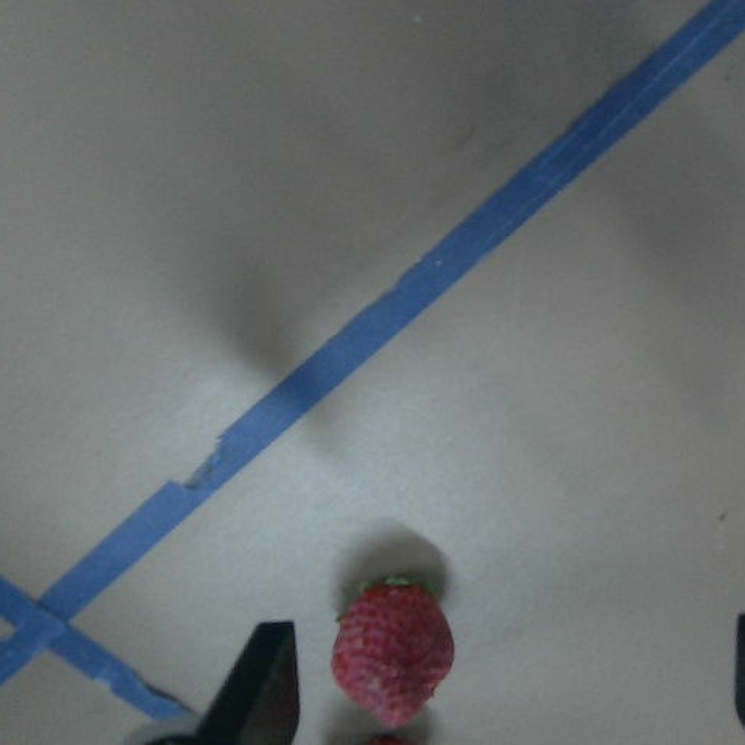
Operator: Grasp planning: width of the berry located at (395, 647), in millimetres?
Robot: That'd be about 29 mm.
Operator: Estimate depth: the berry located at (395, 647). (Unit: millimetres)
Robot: It's about 173 mm away.
